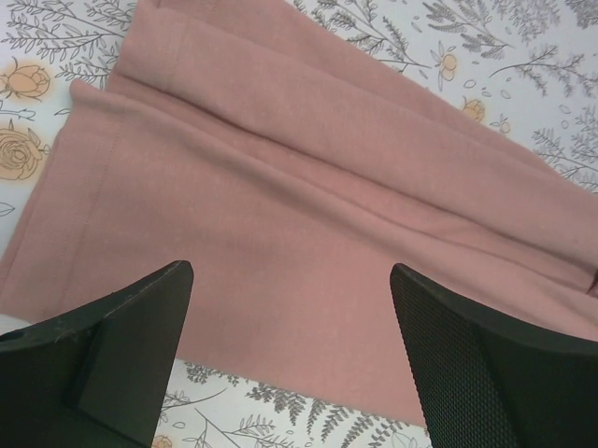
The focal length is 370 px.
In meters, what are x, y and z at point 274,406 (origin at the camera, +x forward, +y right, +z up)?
(0.236, -0.011, -0.116)

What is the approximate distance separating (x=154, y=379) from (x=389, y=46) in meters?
0.232

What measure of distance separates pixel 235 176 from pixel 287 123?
0.149 feet

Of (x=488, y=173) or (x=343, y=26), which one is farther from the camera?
(x=488, y=173)

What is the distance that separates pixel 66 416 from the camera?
0.070 meters

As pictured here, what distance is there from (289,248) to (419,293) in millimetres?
122

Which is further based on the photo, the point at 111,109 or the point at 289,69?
the point at 289,69

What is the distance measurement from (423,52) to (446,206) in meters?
0.105

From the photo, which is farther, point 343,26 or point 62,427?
point 343,26

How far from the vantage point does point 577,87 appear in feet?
0.906

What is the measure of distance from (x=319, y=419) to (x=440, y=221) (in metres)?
0.158

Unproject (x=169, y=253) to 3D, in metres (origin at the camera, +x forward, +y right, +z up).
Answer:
(0.213, -0.071, -0.015)

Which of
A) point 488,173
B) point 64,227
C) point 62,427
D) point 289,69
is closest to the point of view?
point 62,427

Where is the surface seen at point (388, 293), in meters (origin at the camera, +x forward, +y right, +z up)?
(0.249, 0.066, -0.045)

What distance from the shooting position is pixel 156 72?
20.4 centimetres

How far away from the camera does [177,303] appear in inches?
5.28

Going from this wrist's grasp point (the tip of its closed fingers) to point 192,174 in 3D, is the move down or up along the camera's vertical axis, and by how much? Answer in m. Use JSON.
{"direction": "up", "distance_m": 0.049}

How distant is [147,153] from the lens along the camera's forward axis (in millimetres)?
206

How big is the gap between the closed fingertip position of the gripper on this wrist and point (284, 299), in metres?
0.086

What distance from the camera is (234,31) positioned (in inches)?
8.36

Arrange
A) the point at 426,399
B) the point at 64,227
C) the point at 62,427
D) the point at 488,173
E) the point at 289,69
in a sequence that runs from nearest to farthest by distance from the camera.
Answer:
the point at 62,427, the point at 426,399, the point at 64,227, the point at 289,69, the point at 488,173

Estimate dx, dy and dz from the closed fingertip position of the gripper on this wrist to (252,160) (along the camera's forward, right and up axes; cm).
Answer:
(6.9, -2.2, 5.8)

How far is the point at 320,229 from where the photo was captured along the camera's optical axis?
0.767 feet

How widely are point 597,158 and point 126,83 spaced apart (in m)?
0.344

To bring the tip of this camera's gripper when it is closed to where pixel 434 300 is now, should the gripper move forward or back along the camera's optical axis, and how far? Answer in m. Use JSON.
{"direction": "back", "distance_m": 0.046}

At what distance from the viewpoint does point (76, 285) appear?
7.96 inches

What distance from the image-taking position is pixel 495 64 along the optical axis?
25.7 centimetres
